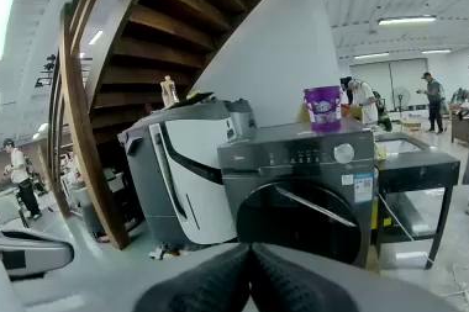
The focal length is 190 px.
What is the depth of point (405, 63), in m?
4.469
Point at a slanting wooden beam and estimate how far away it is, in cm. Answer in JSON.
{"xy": [142, 15], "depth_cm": 105.1}
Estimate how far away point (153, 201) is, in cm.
108.9
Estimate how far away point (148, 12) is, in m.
1.097
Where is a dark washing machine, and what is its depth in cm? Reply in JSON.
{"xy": [298, 186], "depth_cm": 63.3}
